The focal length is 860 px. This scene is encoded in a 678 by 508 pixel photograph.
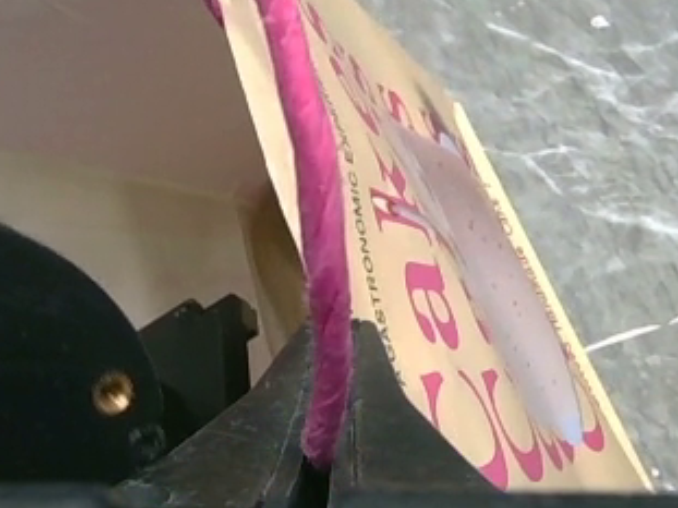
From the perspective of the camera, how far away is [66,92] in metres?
0.256

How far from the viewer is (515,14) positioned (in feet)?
1.632

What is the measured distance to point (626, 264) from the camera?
18.12 inches

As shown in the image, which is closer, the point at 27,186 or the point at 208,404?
the point at 208,404

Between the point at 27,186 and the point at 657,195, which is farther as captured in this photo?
the point at 657,195

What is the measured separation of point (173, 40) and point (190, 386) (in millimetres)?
111

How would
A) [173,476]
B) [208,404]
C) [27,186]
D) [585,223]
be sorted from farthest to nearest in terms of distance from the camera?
[585,223], [27,186], [208,404], [173,476]

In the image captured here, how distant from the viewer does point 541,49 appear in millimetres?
493

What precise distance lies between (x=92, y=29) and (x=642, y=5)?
1.241ft

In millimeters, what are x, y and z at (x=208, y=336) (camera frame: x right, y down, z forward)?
(-30, 19, 202)

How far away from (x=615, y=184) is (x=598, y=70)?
7.0 centimetres

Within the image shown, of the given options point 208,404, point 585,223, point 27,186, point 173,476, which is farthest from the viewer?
point 585,223

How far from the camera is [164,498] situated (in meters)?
0.076

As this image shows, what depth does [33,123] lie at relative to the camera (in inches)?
10.23

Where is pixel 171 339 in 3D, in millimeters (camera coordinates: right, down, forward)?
(-41, 21, 212)

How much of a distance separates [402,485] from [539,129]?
1.392ft

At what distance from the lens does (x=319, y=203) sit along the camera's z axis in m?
0.092

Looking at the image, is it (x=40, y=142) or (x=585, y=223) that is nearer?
(x=40, y=142)

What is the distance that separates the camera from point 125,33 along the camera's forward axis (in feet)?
0.802

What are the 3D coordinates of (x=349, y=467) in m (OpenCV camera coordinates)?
(0.001, 0.021, 0.085)

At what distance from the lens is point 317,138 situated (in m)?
0.092

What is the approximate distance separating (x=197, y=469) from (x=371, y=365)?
4.0cm
